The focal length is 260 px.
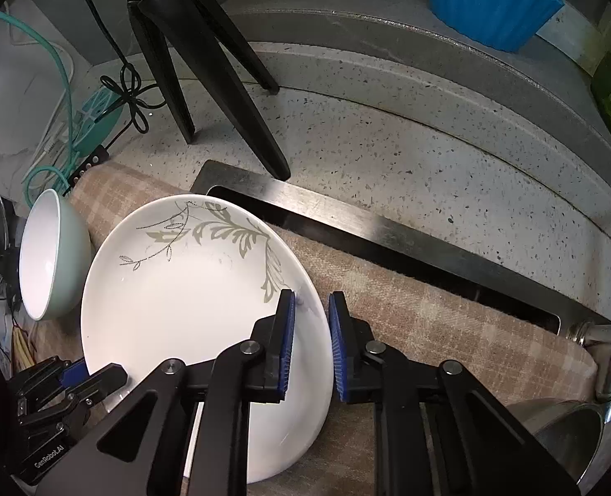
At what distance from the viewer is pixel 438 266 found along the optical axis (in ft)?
0.52

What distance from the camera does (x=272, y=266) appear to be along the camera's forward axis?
0.436 feet

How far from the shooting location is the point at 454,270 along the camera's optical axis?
15.8 centimetres

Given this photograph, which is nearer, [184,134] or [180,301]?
[180,301]

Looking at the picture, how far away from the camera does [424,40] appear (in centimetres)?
11.4

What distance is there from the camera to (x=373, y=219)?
0.17 metres

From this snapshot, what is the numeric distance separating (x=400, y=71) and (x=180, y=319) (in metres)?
0.23

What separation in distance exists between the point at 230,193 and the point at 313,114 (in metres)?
0.10

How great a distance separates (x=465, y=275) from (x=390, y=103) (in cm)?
14.8

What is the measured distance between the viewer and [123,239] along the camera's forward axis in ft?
0.47

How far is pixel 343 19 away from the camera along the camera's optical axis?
12.4cm

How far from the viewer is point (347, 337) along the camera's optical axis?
0.289 feet

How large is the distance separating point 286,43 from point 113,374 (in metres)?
0.29

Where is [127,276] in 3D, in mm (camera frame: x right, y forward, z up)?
(-129, 151, -23)

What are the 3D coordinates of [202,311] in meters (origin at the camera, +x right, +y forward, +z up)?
(-0.064, 0.147, -0.040)

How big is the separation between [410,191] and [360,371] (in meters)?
0.14

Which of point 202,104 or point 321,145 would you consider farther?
point 202,104

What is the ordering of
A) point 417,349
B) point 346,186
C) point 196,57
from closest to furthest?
point 196,57 → point 417,349 → point 346,186

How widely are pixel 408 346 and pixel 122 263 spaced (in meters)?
0.20

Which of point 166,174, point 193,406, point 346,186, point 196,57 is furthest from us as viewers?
point 166,174

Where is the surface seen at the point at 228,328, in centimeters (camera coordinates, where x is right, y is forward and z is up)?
(-4.6, 14.3, -4.9)

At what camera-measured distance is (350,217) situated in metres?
0.18

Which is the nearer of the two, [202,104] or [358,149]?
[358,149]
